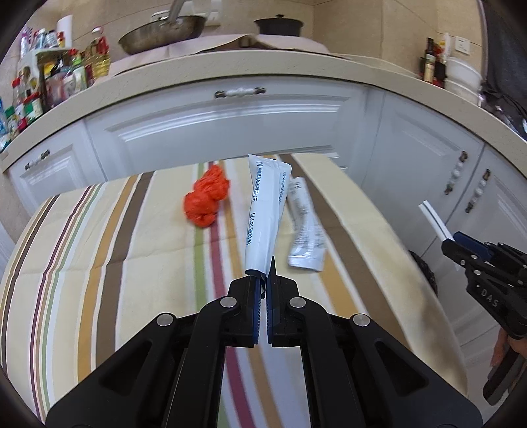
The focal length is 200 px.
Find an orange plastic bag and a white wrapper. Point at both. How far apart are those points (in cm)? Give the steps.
Orange plastic bag: pixel (200, 204), depth: about 24.1 cm
White wrapper: pixel (308, 249), depth: about 20.5 cm
Gap across the image: about 13.3 cm
Depth gap = 24.1 - 20.5 = 3.6 cm
Distance = sqrt(gap across the image^2 + depth gap^2) = sqrt(13.3^2 + 3.6^2) = 13.8 cm
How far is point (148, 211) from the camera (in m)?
0.278
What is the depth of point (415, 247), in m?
0.488
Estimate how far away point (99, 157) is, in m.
0.383
